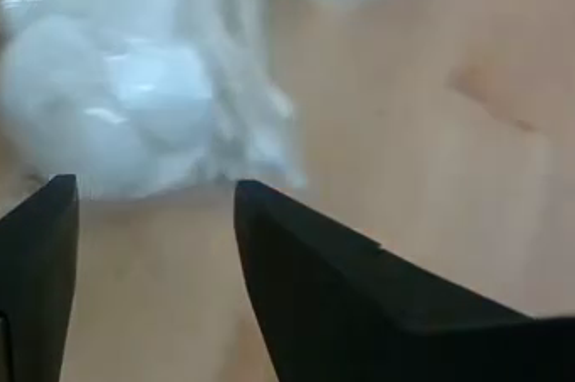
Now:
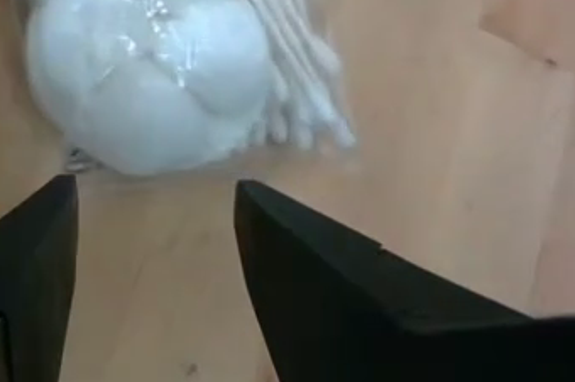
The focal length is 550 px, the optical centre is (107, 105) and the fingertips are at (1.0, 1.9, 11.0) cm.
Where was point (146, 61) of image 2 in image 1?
[101, 96]
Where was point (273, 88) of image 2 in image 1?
[218, 127]
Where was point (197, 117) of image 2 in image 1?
[146, 149]
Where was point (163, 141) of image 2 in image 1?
[114, 169]
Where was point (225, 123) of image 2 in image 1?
[172, 157]
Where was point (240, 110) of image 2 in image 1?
[187, 146]
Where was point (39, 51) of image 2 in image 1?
[4, 81]
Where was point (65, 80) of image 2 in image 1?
[25, 108]
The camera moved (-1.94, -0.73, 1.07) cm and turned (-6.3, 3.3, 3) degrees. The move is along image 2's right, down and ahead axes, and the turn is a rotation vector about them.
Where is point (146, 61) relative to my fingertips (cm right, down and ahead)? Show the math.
In image 1: (101, 96)
Lens distortion: small
With the camera's turn undone = (101, 96) rotated by (6.3, -3.3, -3) degrees = (67, 36)
Disparity in x = 67 − 146 = -79 px
Pixels from centre = 67 − 107 = -40 px
Depth = (focal length × move right − pixels from centre × move ahead) ÷ disparity = (550 × (-1.94) − (-40) × 1.07) ÷ (-79) = (-1067 − (-42.8)) ÷ (-79) = -1024.2 ÷ (-79) = 13.0 cm
Right of the camera = (x − centre x) × depth ÷ focal length = (146 − 107) × 13.0 ÷ 550 = 0.9 cm
Down from the camera = (y − centre y) × depth ÷ focal length = (61 − 105) × 13.0 ÷ 550 = -1.0 cm
Offset = (right, down, depth) − fingertips = (0.9, -1.0, 13.0) − (1.0, 1.9, 11.0) = (-0.1, -2.9, 2.0) cm
Between the fingers? no
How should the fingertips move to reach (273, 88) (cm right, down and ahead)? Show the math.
In image 1: (218, 127)
Lens distortion: small
With the camera's turn undone = (218, 127) rotated by (6.3, -3.3, -3) degrees = (185, 62)
Disparity in x = 185 − 273 = -88 px
Pixels from centre = 185 − 107 = 78 px
Depth = (focal length × move right − pixels from centre × move ahead) ÷ disparity = (550 × (-1.94) − 78 × 1.07) ÷ (-88) = (-1067 − 83.46) ÷ (-88) = -1150.46 ÷ (-88) = 13.1 cm
Right of the camera = (x − centre x) × depth ÷ focal length = (273 − 107) × 13.1 ÷ 550 = 4.0 cm
Down from the camera = (y − centre y) × depth ÷ focal length = (88 − 105) × 13.1 ÷ 550 = -0.4 cm
Offset = (right, down, depth) − fingertips = (4.0, -0.4, 13.1) − (1.0, 1.9, 11.0) = (3.0, -2.3, 2.1) cm
Between the fingers? no
